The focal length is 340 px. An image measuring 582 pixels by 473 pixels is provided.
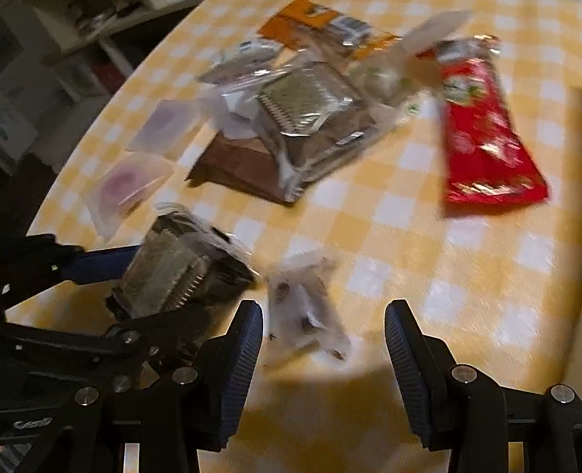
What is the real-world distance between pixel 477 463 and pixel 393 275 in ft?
0.394

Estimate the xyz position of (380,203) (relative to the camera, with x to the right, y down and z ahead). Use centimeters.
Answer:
(4.8, -1.7, 17.9)

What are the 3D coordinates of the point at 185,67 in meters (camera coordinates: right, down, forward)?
(-0.111, -0.169, 0.306)

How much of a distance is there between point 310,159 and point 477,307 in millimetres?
115

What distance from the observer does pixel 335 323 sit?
0.158 meters

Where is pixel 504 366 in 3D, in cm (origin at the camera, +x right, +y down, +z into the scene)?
(9.4, 6.0, 12.4)

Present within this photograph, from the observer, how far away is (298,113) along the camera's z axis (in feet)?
0.586

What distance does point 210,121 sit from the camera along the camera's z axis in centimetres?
25.3

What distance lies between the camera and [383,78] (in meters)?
0.191

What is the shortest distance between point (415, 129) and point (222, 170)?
4.86 inches

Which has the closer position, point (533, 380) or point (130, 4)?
point (533, 380)

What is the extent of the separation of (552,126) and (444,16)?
9.9 cm

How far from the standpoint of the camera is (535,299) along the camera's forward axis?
129 millimetres

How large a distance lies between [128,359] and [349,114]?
0.543ft

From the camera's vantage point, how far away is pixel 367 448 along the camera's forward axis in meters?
0.132

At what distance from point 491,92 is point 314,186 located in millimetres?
115

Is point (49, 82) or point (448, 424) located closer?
point (448, 424)

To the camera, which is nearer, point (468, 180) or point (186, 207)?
point (468, 180)

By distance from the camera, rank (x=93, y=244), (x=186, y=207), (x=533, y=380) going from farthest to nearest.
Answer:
(x=93, y=244), (x=186, y=207), (x=533, y=380)

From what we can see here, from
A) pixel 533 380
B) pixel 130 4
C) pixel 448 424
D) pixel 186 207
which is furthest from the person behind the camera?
pixel 130 4

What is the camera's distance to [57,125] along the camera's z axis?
3.945 ft

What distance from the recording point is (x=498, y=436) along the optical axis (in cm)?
5.0

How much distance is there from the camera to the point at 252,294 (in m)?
0.184
